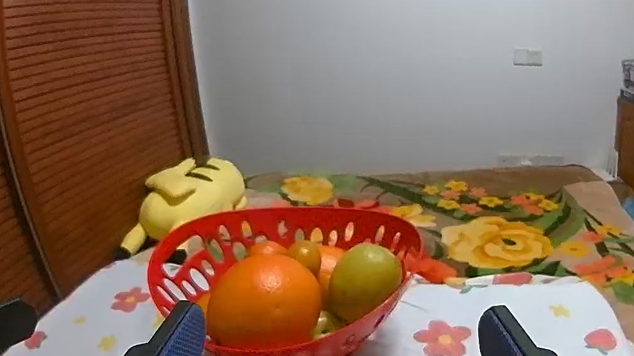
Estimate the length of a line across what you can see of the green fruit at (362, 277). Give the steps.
Physical span ≈ 7.0 cm
Endpoints: (328, 310), (390, 252)
Span in the image = √((390 - 328)² + (310 - 252)²) = 85 px
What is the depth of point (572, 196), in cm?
117.5
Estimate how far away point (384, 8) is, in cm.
187.6
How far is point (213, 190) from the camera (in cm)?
114.3
